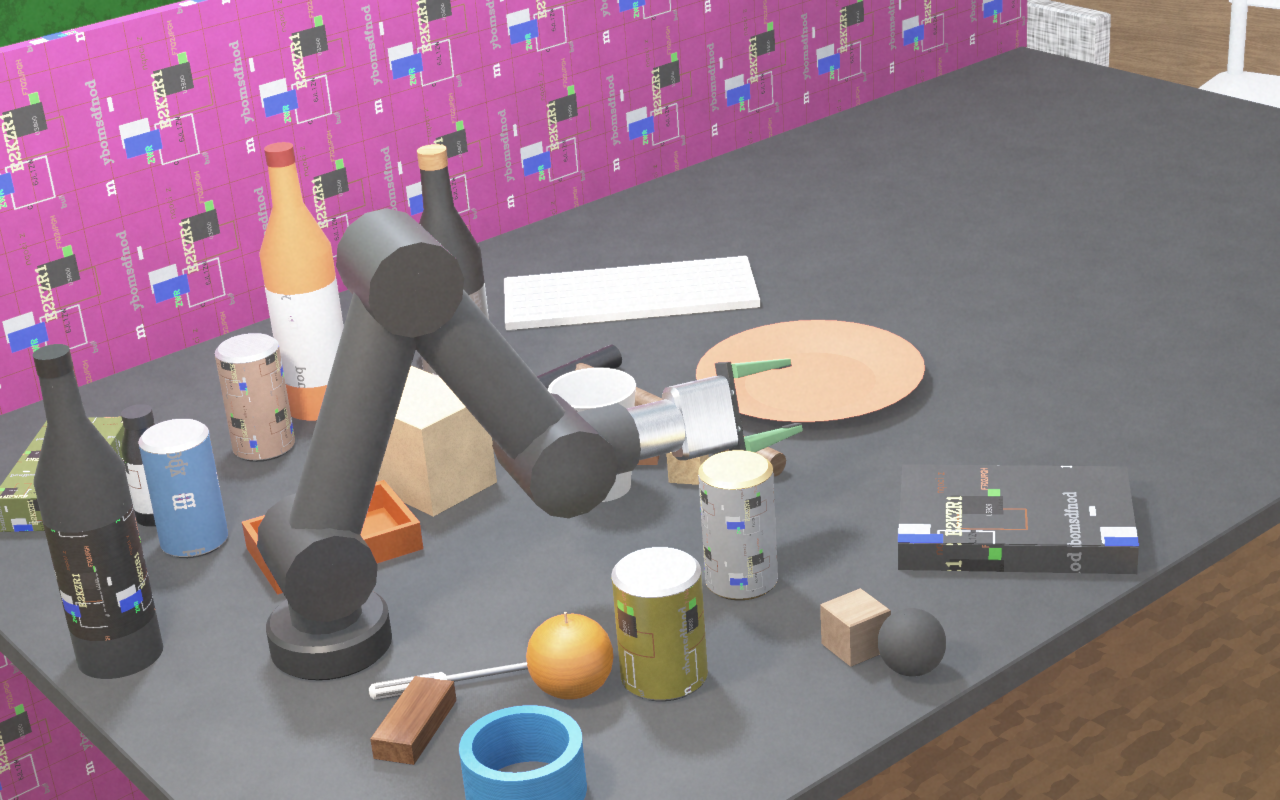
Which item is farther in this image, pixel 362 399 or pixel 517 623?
pixel 517 623

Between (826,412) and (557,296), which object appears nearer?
(826,412)

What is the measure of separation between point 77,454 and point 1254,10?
303.8 centimetres

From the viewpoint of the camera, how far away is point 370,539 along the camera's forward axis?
185.6cm

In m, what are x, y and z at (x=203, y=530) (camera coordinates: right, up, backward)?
(-0.419, -0.125, -1.891)

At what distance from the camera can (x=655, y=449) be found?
175.3 centimetres

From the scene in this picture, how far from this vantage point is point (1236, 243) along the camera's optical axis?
7.859 feet

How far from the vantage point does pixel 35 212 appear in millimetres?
2163

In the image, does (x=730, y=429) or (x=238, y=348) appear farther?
(x=238, y=348)

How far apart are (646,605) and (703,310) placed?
0.780 m

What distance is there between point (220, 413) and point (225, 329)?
21.6 cm

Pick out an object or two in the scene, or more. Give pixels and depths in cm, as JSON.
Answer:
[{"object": "screwdriver", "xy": [402, 683], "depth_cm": 166.7}]

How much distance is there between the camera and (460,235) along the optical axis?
2028 mm

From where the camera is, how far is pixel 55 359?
1.613 meters

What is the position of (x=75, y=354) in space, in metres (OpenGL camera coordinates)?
(-0.645, 0.052, -2.249)

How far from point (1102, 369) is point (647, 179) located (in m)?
0.822

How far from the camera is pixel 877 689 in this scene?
1.634 metres

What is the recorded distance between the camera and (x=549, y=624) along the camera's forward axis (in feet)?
5.371
